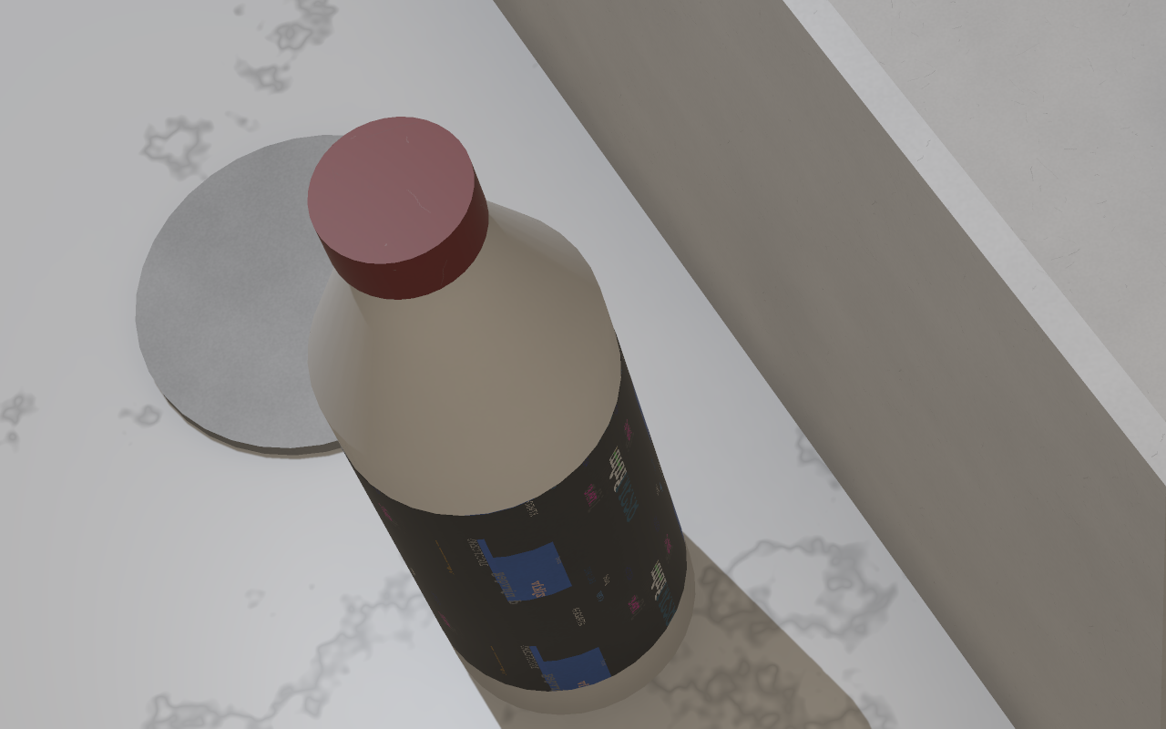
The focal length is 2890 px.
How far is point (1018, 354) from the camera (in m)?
0.452
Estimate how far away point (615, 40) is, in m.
0.621
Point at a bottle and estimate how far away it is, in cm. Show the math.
Pixel: (494, 424)
Edge pixels: (361, 483), (618, 344)
Apparent span = sqrt((618 - 361)^2 + (483 - 344)^2) = 292 px
Physical span ≈ 5.7 cm
Distance from the camera = focal length * physical span / apparent span = 2890 * 5.7 / 292 = 56.4 cm
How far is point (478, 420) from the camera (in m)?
0.534
